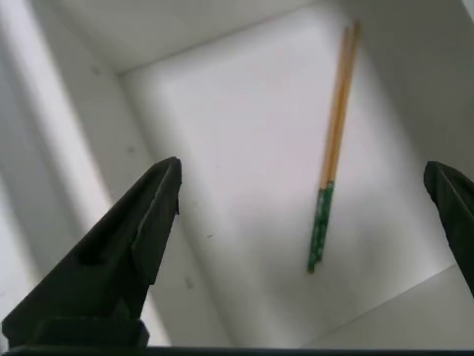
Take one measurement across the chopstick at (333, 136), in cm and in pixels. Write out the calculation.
Physical size: about 23.6 cm
Edge pixels: (311, 272), (351, 28)
Apparent size = sqrt((351 - 311)^2 + (272 - 28)^2) = 247 px
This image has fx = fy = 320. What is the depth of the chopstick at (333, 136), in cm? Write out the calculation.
Distance = focal length * physical size / apparent size = 320 * 23.6 / 247 = 30.6 cm
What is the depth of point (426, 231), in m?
0.294
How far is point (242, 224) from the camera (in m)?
0.273
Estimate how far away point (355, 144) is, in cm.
29.6
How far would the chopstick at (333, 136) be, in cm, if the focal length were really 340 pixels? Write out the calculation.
Distance = focal length * physical size / apparent size = 340 * 23.6 / 247 = 32.5 cm
